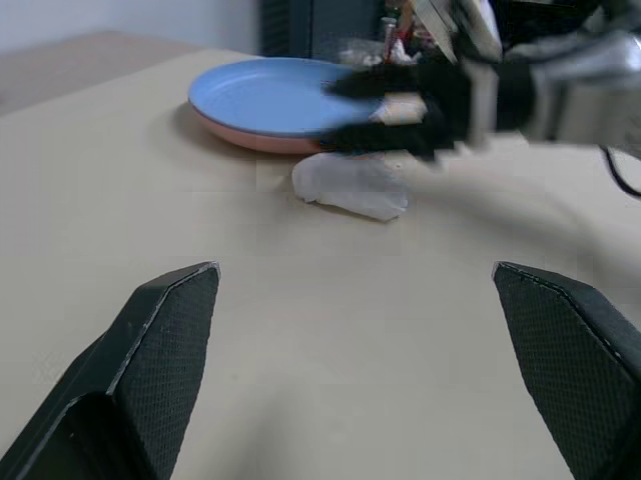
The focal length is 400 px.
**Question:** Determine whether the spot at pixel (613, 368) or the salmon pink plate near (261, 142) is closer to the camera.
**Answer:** The spot at pixel (613, 368), it seems.

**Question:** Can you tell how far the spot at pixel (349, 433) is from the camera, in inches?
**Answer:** Its depth is about 6.5 in.

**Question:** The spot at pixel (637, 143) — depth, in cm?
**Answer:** About 22.9 cm from the camera.

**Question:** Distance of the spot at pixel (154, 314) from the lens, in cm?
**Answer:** It's about 6.7 cm away.

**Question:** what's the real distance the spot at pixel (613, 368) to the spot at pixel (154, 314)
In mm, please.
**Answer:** Somewhere around 75 mm.

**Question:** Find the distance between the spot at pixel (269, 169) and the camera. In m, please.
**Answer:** Estimated at 0.333 m.

